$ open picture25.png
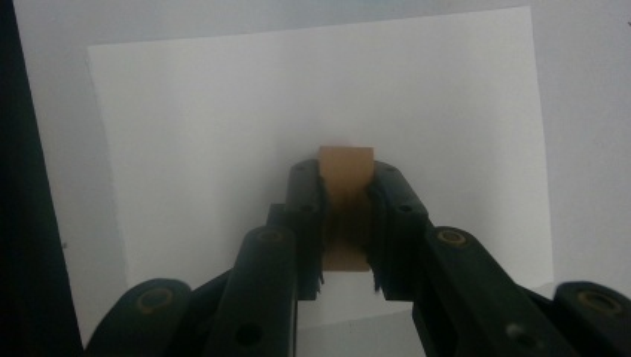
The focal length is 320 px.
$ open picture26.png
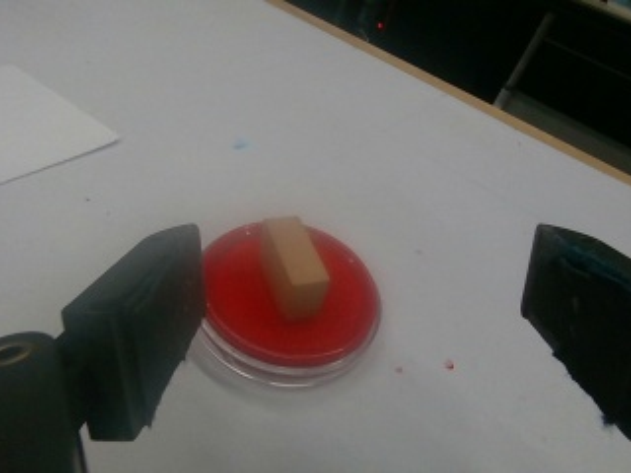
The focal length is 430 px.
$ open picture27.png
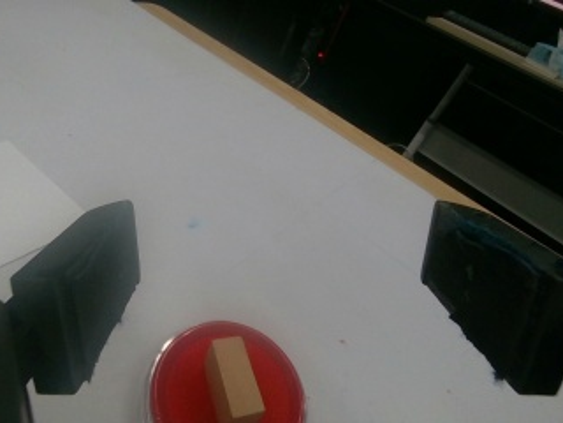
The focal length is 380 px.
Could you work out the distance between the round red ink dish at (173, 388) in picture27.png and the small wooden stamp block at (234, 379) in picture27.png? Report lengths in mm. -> 35
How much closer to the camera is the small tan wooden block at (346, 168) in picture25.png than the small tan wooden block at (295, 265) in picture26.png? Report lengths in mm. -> 67
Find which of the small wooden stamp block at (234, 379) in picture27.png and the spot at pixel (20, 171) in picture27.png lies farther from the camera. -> spot at pixel (20, 171) in picture27.png
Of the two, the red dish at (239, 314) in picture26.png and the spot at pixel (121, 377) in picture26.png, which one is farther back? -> red dish at (239, 314) in picture26.png
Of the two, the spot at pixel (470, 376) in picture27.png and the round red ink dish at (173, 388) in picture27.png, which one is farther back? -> spot at pixel (470, 376) in picture27.png
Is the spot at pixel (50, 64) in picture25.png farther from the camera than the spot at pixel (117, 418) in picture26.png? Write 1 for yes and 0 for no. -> 1
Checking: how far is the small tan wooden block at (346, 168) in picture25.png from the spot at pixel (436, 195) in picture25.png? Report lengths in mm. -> 46
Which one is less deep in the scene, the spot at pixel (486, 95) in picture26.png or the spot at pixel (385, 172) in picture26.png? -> spot at pixel (385, 172) in picture26.png
